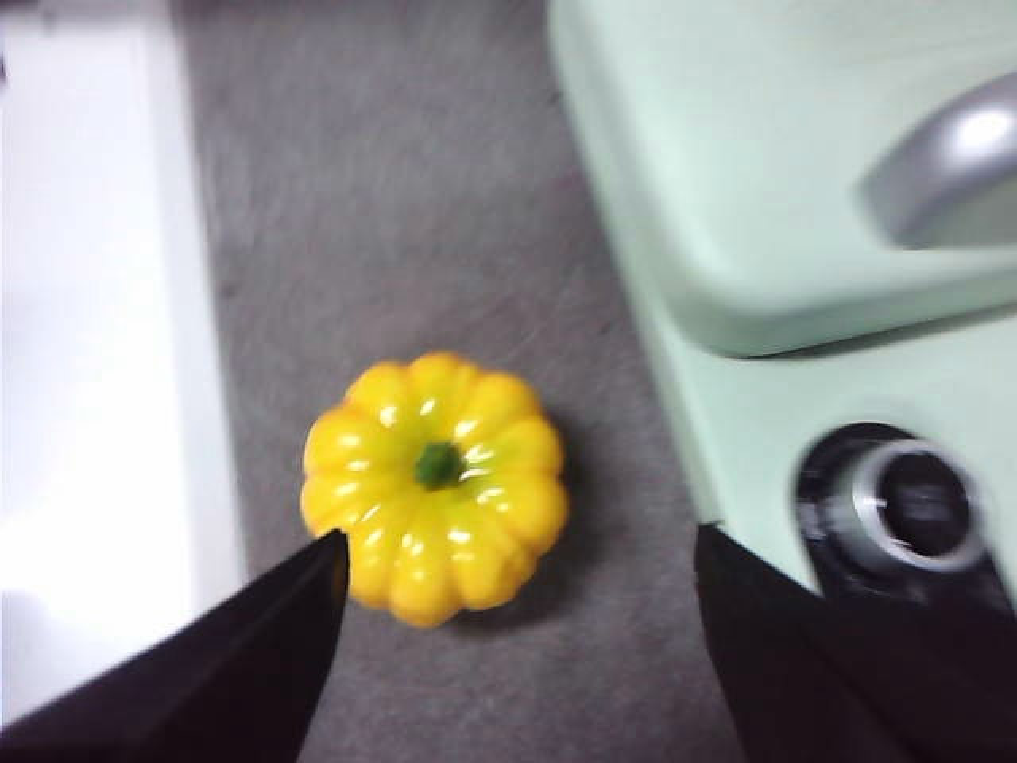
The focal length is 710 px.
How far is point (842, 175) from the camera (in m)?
0.19
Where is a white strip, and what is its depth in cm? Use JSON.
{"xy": [80, 366], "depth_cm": 26.4}
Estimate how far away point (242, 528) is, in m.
0.25
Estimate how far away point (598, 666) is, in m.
0.23
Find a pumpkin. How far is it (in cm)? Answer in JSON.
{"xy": [436, 482], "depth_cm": 20.0}
